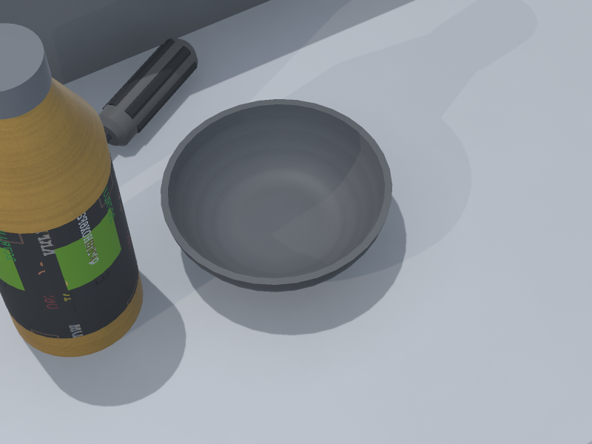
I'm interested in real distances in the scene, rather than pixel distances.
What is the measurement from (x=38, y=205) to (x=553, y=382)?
211 mm

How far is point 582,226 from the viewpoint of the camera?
527 millimetres

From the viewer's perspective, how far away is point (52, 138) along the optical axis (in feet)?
1.34

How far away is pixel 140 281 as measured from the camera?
1.676ft

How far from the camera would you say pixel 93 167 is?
0.42m

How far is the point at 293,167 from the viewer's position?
0.54 meters

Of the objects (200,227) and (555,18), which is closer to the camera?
(200,227)

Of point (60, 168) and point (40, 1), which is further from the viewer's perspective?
point (40, 1)

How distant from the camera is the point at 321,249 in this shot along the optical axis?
0.52 m

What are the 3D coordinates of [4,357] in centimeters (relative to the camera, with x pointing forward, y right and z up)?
(49.9, -11.7, -5.5)

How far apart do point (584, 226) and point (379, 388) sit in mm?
117

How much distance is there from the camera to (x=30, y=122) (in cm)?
40.3

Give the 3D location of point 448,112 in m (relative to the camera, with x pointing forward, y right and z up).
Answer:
(0.566, 0.070, 0.050)

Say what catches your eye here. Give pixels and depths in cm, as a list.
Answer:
- screwdriver [147,91]: 55.5 cm

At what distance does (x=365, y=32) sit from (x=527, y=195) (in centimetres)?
12.0

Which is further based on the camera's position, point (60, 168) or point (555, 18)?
point (555, 18)

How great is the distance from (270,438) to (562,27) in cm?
25.4

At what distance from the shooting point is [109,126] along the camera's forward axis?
0.55m
